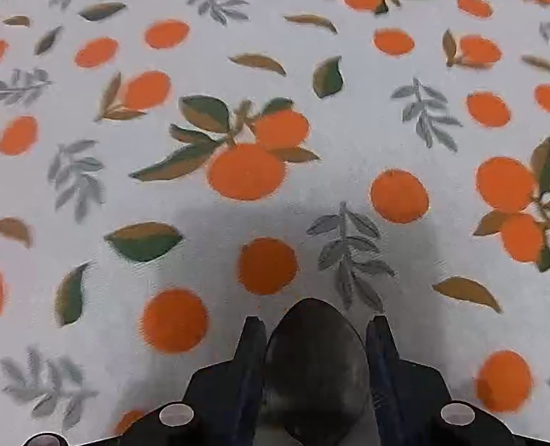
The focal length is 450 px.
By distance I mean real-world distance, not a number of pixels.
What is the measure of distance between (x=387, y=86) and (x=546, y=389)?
13.3 cm

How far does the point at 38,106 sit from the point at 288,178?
120 mm

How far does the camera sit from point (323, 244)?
0.483 feet

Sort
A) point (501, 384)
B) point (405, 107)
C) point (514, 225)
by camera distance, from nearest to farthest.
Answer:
point (501, 384) → point (514, 225) → point (405, 107)

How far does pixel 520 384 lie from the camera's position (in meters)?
0.12

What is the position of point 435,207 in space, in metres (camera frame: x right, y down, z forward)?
(0.057, -0.006, 0.152)

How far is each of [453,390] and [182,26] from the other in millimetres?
190

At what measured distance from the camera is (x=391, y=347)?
0.10m

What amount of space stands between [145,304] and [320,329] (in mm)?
57

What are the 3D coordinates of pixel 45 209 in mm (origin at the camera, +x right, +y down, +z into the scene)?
(-89, -5, 156)

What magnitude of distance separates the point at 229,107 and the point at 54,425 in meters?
0.13

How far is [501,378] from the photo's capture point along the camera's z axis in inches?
4.94

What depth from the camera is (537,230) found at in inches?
5.79

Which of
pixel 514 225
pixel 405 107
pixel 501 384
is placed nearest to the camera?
pixel 501 384

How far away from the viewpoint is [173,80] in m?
0.18

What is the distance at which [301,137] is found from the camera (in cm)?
16.5

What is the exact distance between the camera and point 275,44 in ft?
0.61

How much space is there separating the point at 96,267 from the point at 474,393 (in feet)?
0.43

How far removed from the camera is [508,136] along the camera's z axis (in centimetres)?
16.5

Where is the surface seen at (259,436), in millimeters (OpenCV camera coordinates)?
(-6, 63, 122)

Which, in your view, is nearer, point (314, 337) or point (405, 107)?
point (314, 337)

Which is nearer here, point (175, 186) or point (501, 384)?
point (501, 384)

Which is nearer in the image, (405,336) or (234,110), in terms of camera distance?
(405,336)
